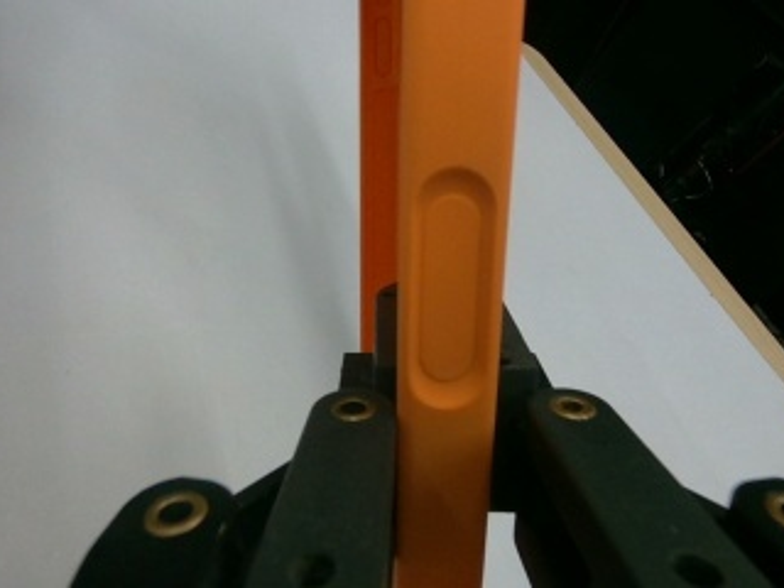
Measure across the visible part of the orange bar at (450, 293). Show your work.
True span ≈ 1.2 cm
Opposite edges: (400, 292), (500, 295)
Apparent span = √((500 - 400)² + (295 - 292)²) = 100 px
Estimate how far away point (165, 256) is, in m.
0.211
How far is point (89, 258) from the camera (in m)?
0.196
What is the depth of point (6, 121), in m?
0.218
